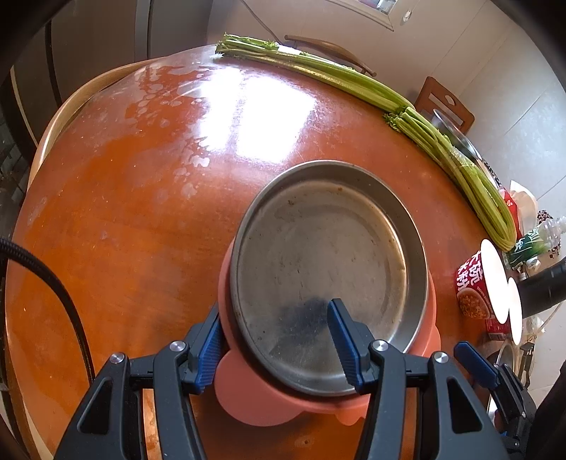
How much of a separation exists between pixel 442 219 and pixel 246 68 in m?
0.393

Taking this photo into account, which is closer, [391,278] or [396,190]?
[391,278]

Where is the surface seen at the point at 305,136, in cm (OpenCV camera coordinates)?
(2.8, -12.6, 22.1)

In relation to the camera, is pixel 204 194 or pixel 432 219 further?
pixel 432 219

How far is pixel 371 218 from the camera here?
0.468ft

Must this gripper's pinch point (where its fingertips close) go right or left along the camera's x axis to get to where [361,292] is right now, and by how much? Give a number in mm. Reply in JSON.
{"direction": "right", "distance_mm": 52}

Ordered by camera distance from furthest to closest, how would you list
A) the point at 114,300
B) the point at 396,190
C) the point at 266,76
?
the point at 266,76 → the point at 396,190 → the point at 114,300

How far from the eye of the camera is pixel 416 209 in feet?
0.763

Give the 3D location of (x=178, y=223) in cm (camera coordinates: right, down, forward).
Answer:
(-7.2, -1.7, 14.0)

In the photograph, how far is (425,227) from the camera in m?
0.224

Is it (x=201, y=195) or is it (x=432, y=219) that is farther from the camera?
(x=432, y=219)

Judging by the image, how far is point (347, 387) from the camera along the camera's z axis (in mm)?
98

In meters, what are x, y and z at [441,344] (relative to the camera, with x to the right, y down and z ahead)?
(0.169, 0.102, 0.165)

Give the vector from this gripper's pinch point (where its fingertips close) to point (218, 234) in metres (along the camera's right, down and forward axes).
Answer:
(-0.043, -0.044, 0.015)

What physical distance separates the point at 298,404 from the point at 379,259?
0.105 m

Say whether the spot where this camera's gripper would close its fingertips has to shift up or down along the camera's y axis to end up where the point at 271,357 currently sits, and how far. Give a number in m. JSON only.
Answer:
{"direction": "down", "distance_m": 0.022}

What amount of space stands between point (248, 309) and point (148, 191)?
12.1cm

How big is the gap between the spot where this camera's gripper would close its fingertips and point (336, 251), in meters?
0.048

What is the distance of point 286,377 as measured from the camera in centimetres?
9.1

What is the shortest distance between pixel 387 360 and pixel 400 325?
0.079 meters

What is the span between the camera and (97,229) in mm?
117

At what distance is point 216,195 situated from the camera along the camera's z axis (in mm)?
158

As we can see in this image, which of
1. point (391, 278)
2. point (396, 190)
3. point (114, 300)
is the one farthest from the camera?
point (396, 190)

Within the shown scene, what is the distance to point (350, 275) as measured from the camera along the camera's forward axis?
13.1 centimetres

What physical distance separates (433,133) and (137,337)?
1.645 ft

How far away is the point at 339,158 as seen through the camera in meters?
0.222

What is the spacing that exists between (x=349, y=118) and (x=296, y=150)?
0.151 meters
